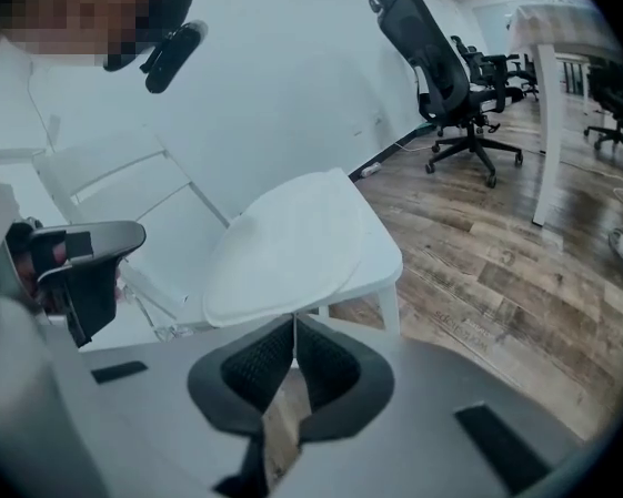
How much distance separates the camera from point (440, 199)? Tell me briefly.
Close to 28.1 inches.
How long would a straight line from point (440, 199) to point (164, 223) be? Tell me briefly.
About 58.2 inches, straight-line.
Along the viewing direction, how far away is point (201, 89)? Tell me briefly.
Roughly 20.8 inches from the viewpoint.
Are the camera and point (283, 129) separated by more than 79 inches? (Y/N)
N
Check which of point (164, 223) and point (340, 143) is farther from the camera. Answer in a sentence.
Point (340, 143) is the more distant one.
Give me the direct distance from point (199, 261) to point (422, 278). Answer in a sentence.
It comes to 44.9 inches.
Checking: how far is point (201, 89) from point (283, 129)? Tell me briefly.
20.4 inches
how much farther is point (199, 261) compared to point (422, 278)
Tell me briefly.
by 14.9 inches
